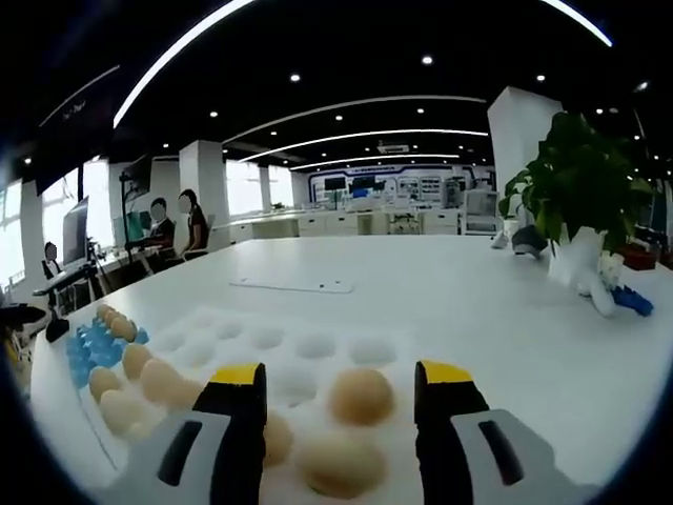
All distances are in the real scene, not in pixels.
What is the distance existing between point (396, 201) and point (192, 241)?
106.74 inches

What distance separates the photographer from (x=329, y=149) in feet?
17.945

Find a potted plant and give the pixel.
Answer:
(576,200)

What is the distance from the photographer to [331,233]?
2677 mm

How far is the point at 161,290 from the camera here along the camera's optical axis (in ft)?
1.453

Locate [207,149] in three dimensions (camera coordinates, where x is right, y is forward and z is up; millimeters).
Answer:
(-2652, 3461, 2233)

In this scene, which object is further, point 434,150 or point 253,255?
point 434,150

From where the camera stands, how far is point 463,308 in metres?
0.286

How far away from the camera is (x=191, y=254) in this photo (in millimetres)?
1821

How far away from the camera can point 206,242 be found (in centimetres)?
194.6

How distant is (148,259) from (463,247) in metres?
2.470

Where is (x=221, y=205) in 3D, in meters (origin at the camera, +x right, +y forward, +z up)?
(-2.512, 4.120, 1.178)

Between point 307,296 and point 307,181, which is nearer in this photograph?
point 307,296

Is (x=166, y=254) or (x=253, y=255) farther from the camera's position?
(x=166, y=254)

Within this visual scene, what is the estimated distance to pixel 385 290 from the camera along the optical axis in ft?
1.256

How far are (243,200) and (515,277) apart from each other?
19.557 ft

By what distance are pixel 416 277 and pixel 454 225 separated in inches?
85.82

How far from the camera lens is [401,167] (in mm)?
5490
